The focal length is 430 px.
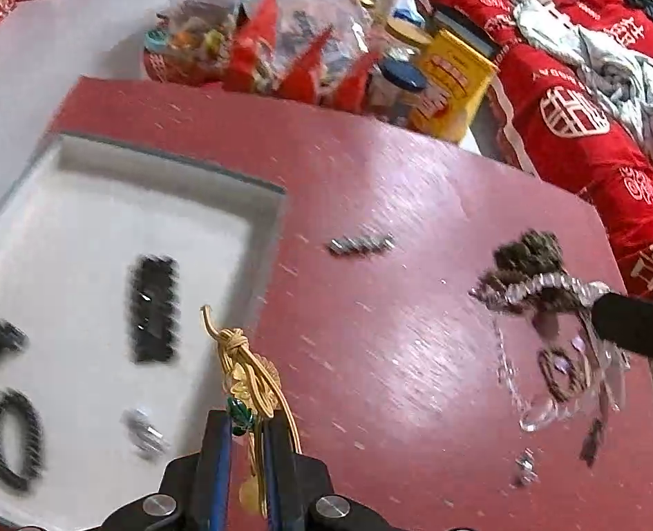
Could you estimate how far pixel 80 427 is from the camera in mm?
217

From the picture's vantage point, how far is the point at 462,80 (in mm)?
763

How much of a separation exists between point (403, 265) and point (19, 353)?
1.049ft

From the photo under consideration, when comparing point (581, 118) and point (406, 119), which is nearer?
point (406, 119)

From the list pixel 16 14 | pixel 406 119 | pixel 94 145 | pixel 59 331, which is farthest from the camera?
pixel 16 14

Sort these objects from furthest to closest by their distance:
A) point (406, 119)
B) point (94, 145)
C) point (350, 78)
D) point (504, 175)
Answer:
1. point (406, 119)
2. point (350, 78)
3. point (504, 175)
4. point (94, 145)

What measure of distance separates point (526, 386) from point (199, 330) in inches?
11.54

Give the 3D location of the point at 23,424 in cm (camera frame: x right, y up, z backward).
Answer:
(-18.6, -9.7, -20.2)

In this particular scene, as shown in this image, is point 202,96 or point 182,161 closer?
point 182,161

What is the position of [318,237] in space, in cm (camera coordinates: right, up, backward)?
(-0.6, 2.4, -36.7)

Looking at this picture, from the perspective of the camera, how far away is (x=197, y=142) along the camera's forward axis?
39.1cm

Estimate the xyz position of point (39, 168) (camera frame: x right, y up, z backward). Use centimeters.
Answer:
(-23.2, 8.8, -28.8)

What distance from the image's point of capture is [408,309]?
35.6 cm

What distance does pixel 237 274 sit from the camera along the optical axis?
0.316 m

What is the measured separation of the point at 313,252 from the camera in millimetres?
356

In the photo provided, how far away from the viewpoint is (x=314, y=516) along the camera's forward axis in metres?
0.074

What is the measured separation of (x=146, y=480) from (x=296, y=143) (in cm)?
34.3

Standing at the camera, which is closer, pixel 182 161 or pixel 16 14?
pixel 182 161

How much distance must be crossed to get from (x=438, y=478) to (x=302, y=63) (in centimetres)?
59.6

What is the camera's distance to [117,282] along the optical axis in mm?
279

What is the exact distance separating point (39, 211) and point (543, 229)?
1.824 ft

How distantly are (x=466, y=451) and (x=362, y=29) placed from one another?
813 millimetres

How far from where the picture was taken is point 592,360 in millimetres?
408
